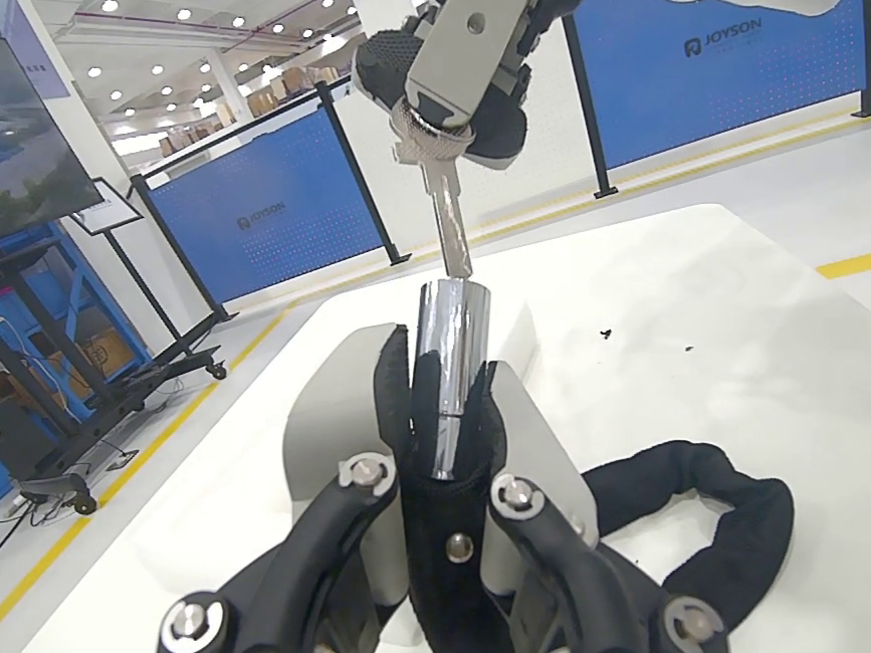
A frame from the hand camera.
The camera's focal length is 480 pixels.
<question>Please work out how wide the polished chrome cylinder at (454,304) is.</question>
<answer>About 15 mm.</answer>
